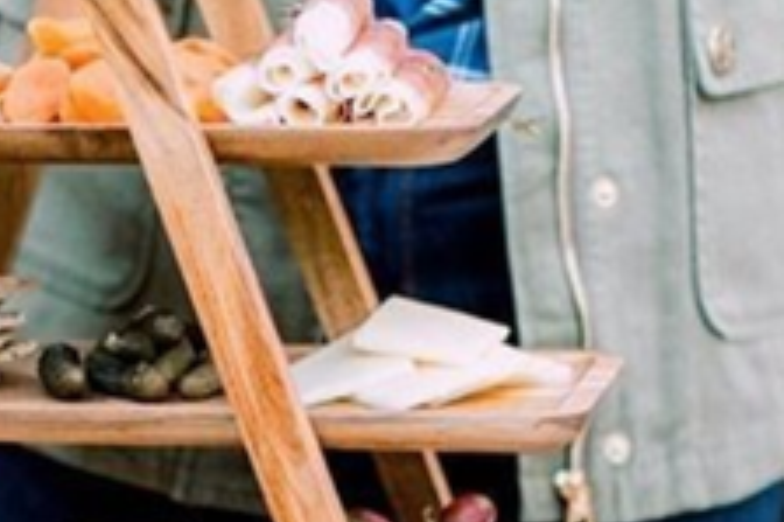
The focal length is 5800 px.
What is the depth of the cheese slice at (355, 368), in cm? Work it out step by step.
Opposite edges: (303, 405), (401, 359)
True size: about 3.8 cm
Size in the image = sqrt((401 - 303)^2 + (405 - 359)^2) = 108 px
Depth = focal length * true size / size in the image = 5800 * 3.8 / 108 = 204.1 cm
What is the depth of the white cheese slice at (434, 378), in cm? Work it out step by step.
Opposite edges: (351, 399), (515, 368)
True size: about 5.8 cm
Size in the image = sqrt((515 - 351)^2 + (399 - 368)^2) = 167 px
Depth = focal length * true size / size in the image = 5800 * 5.8 / 167 = 201.4 cm
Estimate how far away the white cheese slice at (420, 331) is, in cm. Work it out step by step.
Opposite edges: (365, 321), (506, 346)
True size: about 5.1 cm
Size in the image = sqrt((506 - 365)^2 + (346 - 321)^2) = 143 px
Depth = focal length * true size / size in the image = 5800 * 5.1 / 143 = 206.9 cm
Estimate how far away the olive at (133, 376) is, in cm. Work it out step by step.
Opposite edges: (86, 367), (169, 383)
True size: about 3.0 cm
Size in the image = sqrt((169 - 86)^2 + (383 - 367)^2) = 85 px
Depth = focal length * true size / size in the image = 5800 * 3.0 / 85 = 204.7 cm
